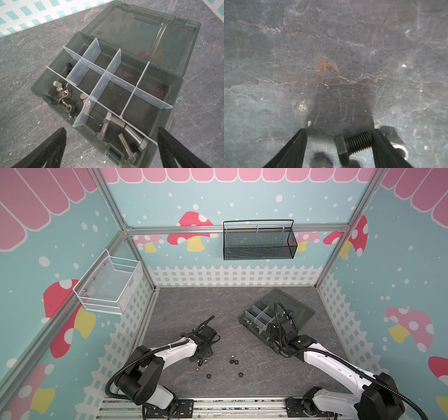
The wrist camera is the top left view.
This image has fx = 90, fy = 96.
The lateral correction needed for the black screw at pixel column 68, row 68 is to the left.
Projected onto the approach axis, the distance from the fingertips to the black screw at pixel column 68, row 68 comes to 0.202 m.
